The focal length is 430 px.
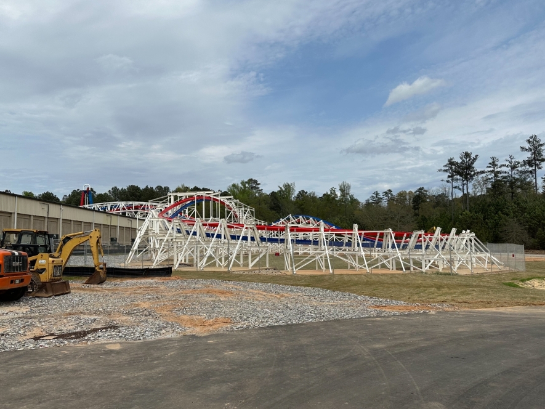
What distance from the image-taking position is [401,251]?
3196cm

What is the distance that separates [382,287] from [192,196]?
105ft

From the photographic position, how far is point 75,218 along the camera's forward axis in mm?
48200

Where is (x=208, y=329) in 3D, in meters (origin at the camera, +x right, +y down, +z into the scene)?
(-1.49, 2.90, 9.87)

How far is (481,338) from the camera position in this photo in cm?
895

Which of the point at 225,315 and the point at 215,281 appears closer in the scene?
the point at 225,315

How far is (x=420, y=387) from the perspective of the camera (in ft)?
18.8

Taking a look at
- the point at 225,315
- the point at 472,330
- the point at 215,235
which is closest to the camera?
the point at 472,330

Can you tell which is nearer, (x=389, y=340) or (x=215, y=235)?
(x=389, y=340)

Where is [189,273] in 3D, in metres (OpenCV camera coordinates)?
(-5.26, 4.43, 27.18)

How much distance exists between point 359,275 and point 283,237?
9.91 metres

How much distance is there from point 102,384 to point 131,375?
50 centimetres

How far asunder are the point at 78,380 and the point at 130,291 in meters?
11.3

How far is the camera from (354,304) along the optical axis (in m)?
14.5

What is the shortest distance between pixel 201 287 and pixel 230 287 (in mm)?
1347

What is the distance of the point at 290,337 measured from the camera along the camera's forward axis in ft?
29.7

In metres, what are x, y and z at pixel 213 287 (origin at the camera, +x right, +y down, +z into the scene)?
(-2.55, 3.62, 18.58)

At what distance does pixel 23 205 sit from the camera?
132 feet

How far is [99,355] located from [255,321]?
4226mm

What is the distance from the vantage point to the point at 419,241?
4302 cm

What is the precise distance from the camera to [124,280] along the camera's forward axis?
21249mm

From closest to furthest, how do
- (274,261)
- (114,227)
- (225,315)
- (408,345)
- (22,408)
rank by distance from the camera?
1. (22,408)
2. (408,345)
3. (225,315)
4. (274,261)
5. (114,227)

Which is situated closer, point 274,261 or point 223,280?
point 223,280
